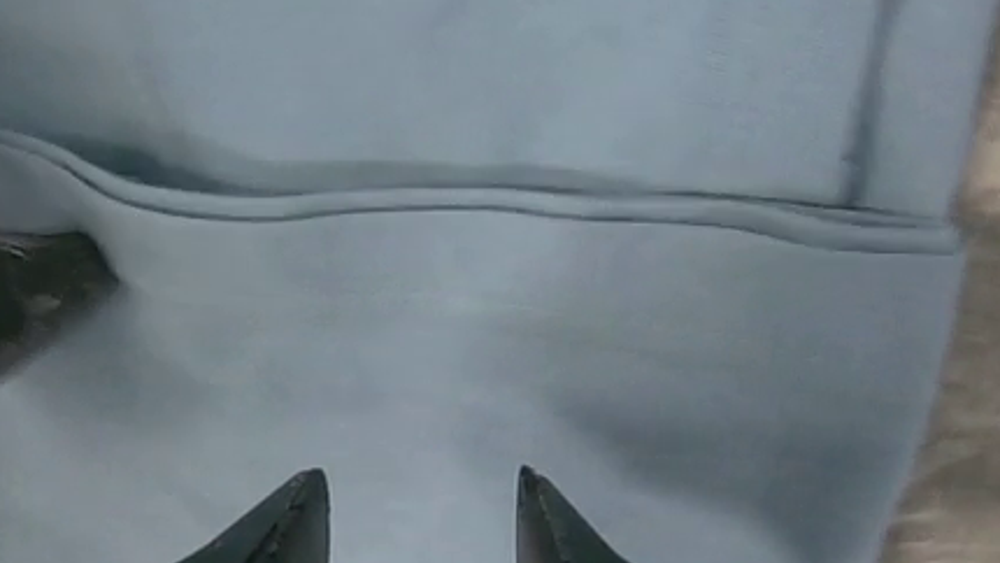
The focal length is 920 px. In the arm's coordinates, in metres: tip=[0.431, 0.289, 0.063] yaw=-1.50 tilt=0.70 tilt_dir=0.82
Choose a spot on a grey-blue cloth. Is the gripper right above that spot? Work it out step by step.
Grey-blue cloth: at (482, 150)
Going straight down, the gripper lands at: (534, 402)
Error right in the picture ≈ -0.012 m
Error up in the picture ≈ 0.049 m
Picture right, in the arm's axes = (cos(yaw), sin(yaw)) = (cos(-1.50), sin(-1.50)) = (0.071, -0.997)
Picture up, in the arm's axes = (-sin(yaw), cos(yaw)) = (0.997, 0.071)
Move = error right × picture right + error up × picture up = -0.012 × (0.071, -0.997) + 0.049 × (0.997, 0.071) = (0.048, 0.015) m
Goal = tip + move = (0.431, 0.289) + (0.048, 0.015) = (0.479, 0.304) m
Distance to move = √(0.048² + 0.015²) = 0.050 m
Lined up (within 0.02 m)? 0.050 ≥ 0.02, so no
